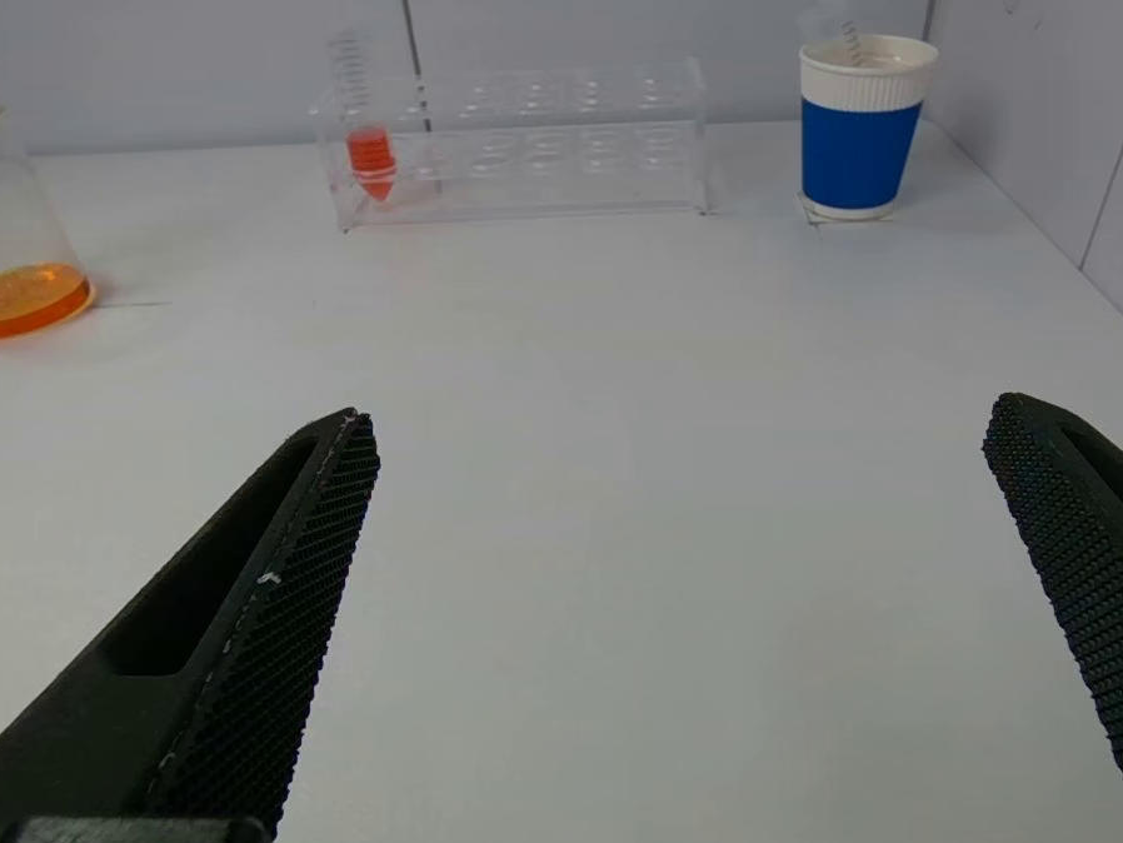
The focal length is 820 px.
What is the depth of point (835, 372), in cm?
37.9
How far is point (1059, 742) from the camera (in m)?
0.232
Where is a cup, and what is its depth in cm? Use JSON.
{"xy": [859, 98], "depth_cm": 44.7}
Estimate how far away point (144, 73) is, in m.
0.633
